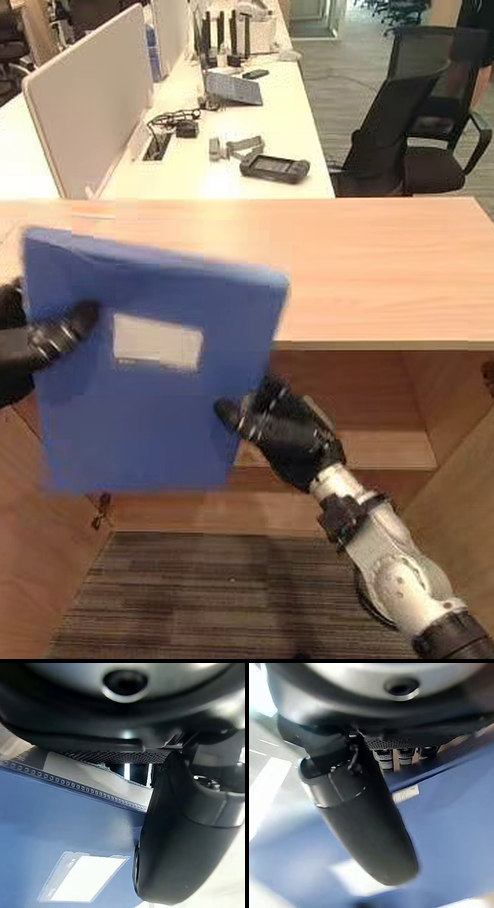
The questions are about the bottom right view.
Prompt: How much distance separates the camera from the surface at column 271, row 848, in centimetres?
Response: 12.3 centimetres.

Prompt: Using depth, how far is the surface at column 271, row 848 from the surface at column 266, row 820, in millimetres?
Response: 25 millimetres.

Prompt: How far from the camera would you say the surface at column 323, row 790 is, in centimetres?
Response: 6.2 centimetres.

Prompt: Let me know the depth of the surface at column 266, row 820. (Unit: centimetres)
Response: 11.3 centimetres.

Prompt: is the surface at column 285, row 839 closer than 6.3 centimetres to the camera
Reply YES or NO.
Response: NO.

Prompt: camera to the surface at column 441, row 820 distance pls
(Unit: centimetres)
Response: 11.8 centimetres.

